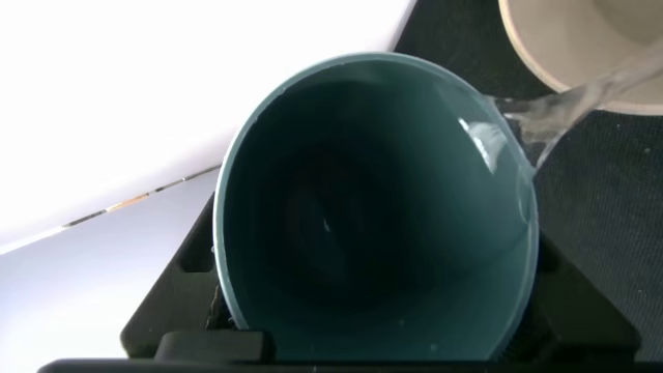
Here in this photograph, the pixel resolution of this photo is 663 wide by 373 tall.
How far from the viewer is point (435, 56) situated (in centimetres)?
27.2

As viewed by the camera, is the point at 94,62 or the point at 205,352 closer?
the point at 205,352

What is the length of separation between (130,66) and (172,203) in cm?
19.6

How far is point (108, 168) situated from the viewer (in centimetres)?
32.9

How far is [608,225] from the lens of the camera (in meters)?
0.203

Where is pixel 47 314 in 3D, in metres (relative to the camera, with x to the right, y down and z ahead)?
(-0.304, 0.141, 0.362)

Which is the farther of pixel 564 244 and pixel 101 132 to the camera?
pixel 101 132

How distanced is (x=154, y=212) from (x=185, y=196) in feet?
0.132

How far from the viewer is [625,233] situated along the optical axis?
19.6cm

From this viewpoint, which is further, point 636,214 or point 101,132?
point 101,132

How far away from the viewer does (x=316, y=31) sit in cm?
28.1

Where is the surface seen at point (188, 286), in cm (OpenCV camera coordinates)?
(-3.1, 2.3, 7.6)

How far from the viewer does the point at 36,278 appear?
1.218 ft

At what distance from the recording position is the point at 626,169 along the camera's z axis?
182 millimetres

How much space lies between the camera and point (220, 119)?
0.336 metres

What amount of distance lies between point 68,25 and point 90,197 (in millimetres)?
223

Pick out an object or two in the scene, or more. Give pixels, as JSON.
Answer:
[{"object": "tipped teal cup", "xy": [374, 207]}]

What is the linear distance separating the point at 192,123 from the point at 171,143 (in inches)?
1.38
